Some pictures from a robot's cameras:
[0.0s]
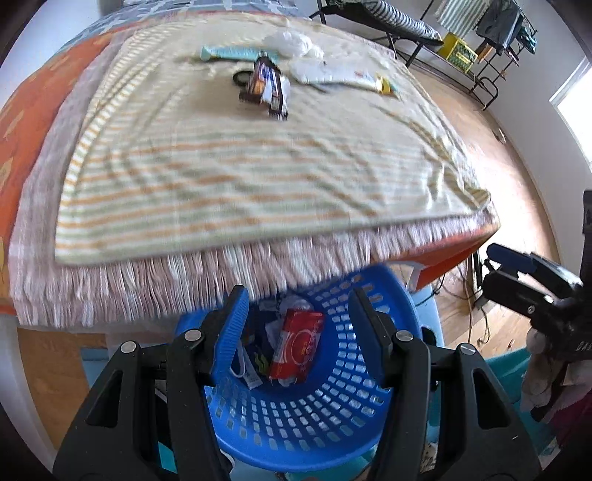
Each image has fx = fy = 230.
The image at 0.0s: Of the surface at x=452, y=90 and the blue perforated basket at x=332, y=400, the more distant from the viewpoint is the surface at x=452, y=90.
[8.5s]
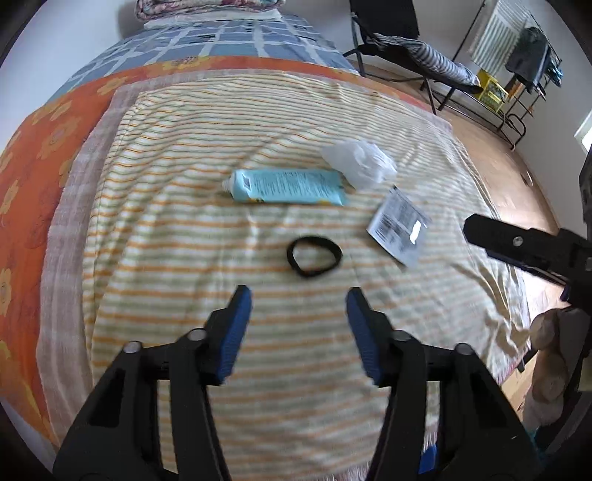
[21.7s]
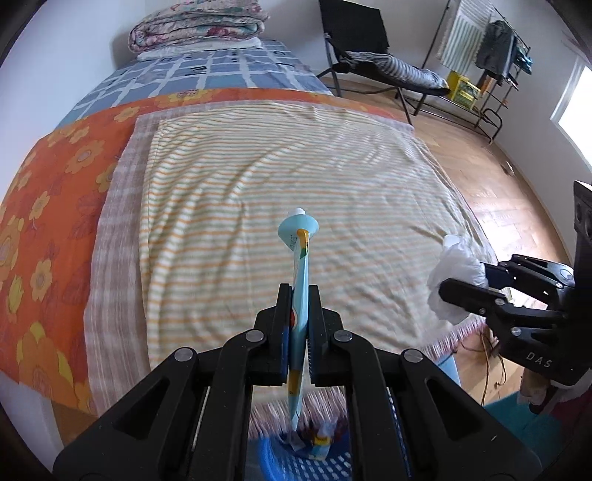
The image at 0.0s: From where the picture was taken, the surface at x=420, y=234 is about 19.9cm away.
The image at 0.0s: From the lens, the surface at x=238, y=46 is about 23.2cm away.
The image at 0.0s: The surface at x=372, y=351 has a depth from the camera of 7.5cm.
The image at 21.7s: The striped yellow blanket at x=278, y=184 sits 29.3cm from the camera.
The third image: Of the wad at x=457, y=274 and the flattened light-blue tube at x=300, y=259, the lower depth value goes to the flattened light-blue tube.
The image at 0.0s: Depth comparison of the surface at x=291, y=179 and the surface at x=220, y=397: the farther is the surface at x=220, y=397.
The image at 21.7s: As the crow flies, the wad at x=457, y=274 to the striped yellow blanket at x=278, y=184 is 23.2cm.
